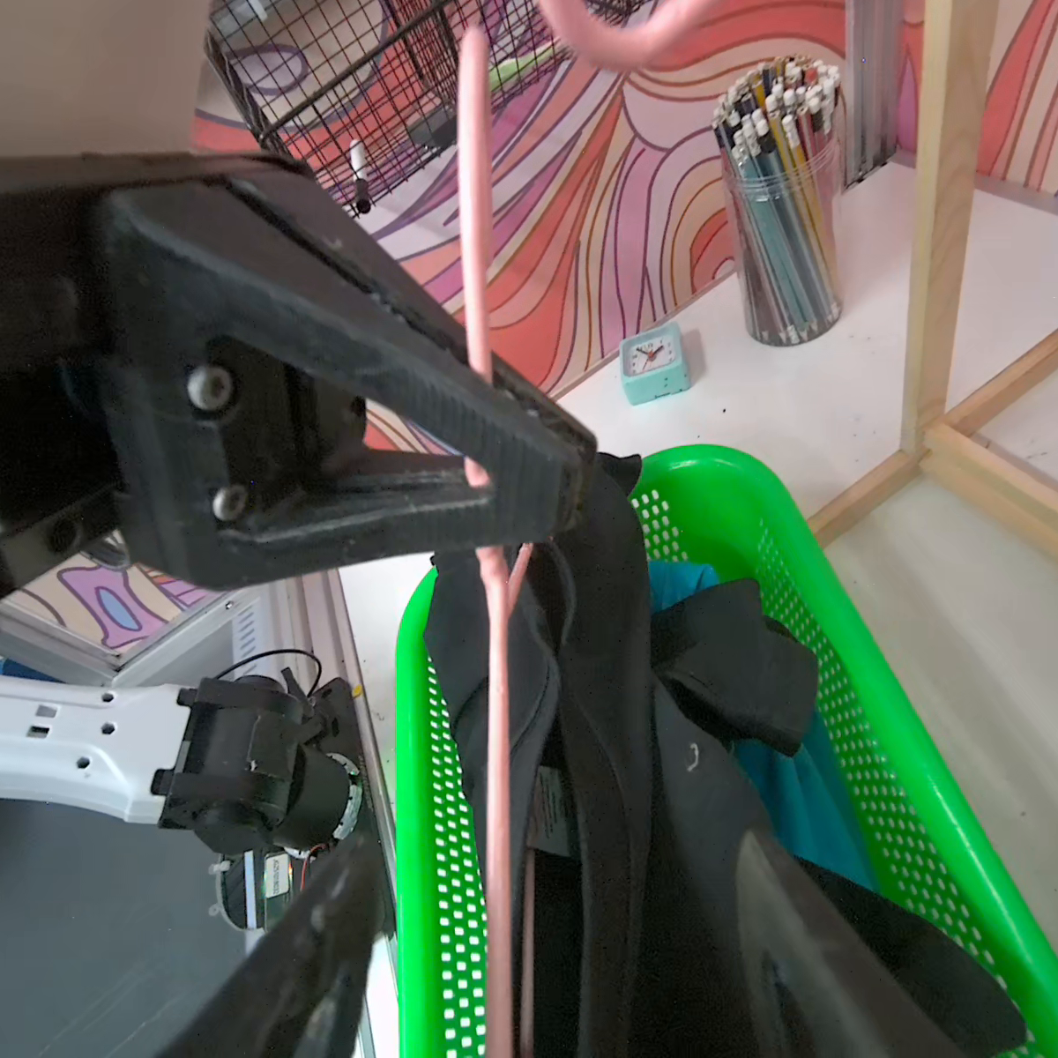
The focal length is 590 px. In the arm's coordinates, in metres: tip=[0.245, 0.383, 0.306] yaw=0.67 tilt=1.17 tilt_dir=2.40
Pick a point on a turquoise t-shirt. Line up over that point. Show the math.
Turquoise t-shirt: at (797, 788)
Going straight down, the gripper lands at: (760, 992)
Gap right in the picture: about 0.038 m
Gap up in the picture: about 0.073 m
Picture right, in the arm's axes = (cos(yaw), sin(yaw)) = (cos(0.67), sin(0.67)) = (0.784, 0.621)
Picture up, in the arm's axes = (-sin(yaw), cos(yaw)) = (-0.621, 0.784)
Move = gap right * picture right + gap up * picture up = 0.038 * (0.784, 0.621) + 0.073 * (-0.621, 0.784) = (-0.016, 0.081) m
Target = tip + move = (0.245, 0.383) + (-0.016, 0.081) = (0.229, 0.464) m
Length of the move = sqrt((-0.016)^2 + 0.081^2) = 0.083 m
Already lined up (within 0.02 m)? 0.083 >= 0.02, so no
